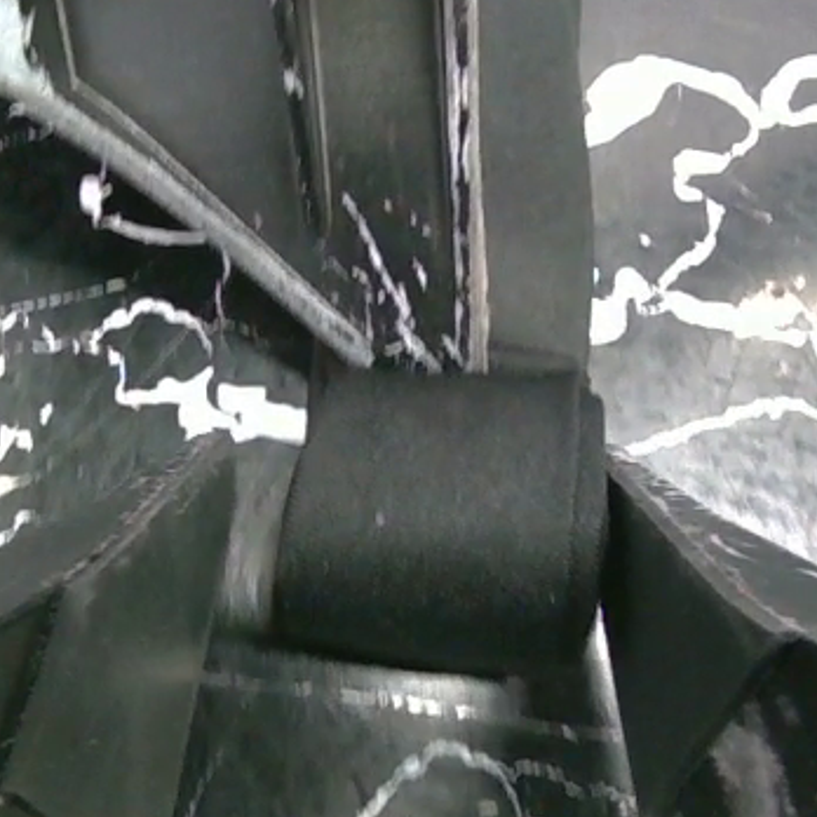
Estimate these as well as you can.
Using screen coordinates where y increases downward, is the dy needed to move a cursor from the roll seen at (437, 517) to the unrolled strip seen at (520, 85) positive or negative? negative
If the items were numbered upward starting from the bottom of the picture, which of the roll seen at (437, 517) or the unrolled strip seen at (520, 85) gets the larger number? the unrolled strip
